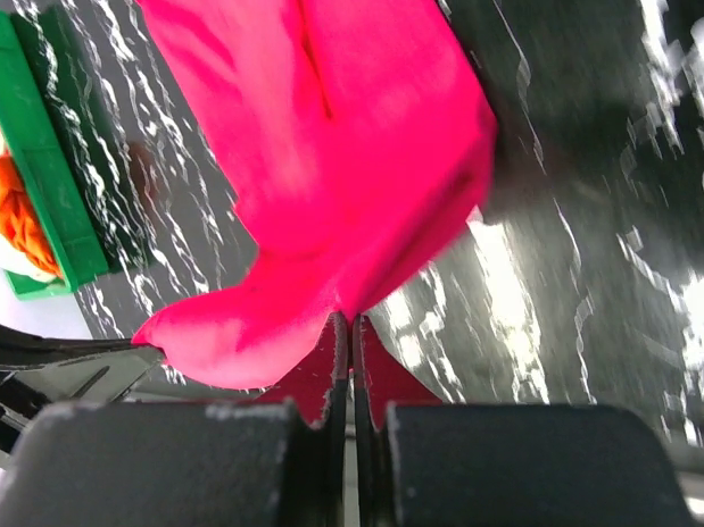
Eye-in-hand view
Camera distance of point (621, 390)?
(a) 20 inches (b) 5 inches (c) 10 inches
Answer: c
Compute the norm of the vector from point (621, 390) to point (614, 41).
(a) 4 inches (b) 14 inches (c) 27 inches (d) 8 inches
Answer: d
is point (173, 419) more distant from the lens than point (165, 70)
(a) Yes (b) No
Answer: b
